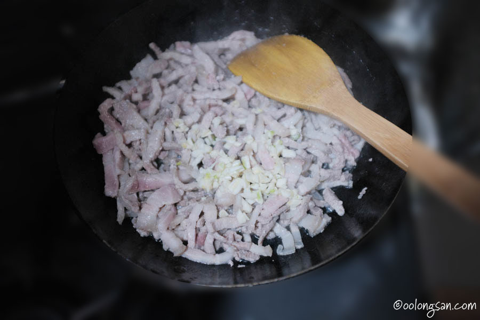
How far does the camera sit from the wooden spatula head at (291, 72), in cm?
Depth: 45.6 cm.

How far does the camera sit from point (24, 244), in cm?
Depth: 46.1 cm.

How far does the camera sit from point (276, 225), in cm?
Depth: 43.0 cm.

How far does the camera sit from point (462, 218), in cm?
Depth: 53.8 cm.

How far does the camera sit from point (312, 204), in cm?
Depth: 43.0 cm.

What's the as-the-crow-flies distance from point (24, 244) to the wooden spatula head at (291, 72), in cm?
Straight line: 27.7 cm.

